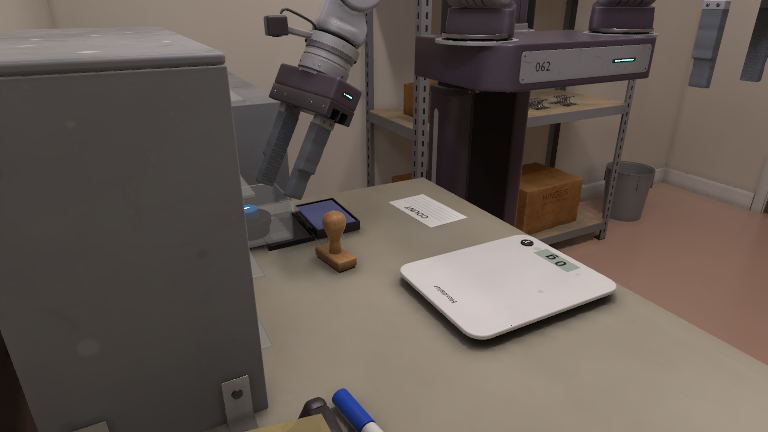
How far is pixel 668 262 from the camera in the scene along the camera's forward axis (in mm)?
2227

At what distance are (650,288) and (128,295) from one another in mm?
2121

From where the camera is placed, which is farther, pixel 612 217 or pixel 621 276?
pixel 612 217

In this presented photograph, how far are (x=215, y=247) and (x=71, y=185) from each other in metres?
0.099

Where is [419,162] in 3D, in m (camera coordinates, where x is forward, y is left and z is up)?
(1.761, -0.126, 0.191)

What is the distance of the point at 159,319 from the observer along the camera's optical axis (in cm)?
36.0

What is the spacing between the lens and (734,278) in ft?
6.882

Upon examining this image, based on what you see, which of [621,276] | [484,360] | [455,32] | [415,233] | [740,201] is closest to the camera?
[484,360]

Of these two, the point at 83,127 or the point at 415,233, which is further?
the point at 415,233

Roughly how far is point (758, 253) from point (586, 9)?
1.410m

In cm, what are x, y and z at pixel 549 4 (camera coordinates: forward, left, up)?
(230.5, -77.1, 98.6)

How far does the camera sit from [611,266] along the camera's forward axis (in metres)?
2.194

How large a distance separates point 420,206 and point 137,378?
0.571 m

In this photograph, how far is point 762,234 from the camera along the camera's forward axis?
98.14 inches

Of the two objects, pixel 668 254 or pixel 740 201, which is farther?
pixel 740 201

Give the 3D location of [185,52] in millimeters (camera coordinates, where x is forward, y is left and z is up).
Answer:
(314, 126, 104)

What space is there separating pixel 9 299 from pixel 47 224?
0.054 meters

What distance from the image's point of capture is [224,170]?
34.3cm

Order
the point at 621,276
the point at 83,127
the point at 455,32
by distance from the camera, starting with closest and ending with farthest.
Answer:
1. the point at 83,127
2. the point at 455,32
3. the point at 621,276

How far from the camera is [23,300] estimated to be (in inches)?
12.32

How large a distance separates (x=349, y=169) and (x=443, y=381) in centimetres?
170.3

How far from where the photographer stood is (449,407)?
43.8 centimetres

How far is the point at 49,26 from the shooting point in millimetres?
1379
